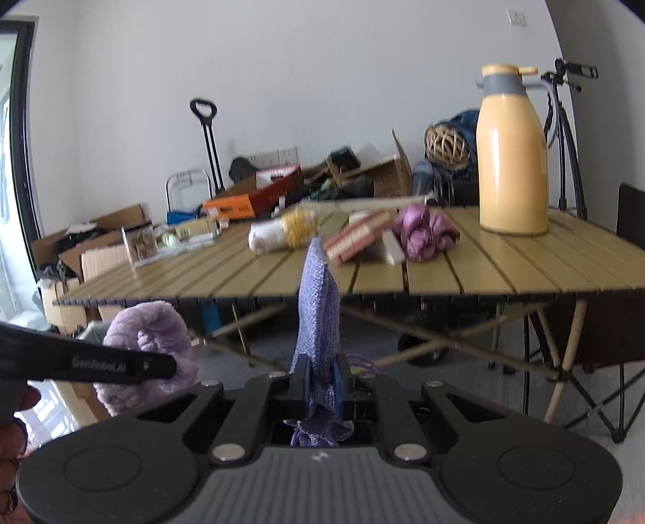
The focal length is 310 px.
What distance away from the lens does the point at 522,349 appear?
867 millimetres

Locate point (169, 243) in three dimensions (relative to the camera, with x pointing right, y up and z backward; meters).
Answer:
(-0.413, 0.057, -0.764)

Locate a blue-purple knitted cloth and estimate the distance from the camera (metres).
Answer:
(318, 305), 0.120 metres

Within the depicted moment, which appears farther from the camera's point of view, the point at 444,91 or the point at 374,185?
the point at 444,91

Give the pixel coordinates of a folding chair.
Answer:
(604, 328)

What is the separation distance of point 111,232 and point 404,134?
1.673 m

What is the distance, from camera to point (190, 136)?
142.6cm

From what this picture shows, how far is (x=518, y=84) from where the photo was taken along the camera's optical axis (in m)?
0.394

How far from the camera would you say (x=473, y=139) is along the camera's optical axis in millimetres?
1004

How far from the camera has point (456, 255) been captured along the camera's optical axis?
396 mm

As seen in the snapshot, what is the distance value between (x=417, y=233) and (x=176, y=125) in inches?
61.20

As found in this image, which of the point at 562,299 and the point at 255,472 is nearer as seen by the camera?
the point at 255,472

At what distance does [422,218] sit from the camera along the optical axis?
36.5cm

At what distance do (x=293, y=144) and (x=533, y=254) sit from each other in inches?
47.47

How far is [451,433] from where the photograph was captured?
5.9 cm

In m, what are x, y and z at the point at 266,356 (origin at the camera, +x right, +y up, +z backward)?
(-0.206, -0.345, -1.083)

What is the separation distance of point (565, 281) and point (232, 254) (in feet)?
1.762

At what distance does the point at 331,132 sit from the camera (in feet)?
4.301

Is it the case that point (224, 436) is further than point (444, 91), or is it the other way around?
point (444, 91)

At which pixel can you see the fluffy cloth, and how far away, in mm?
[154, 342], 211 mm
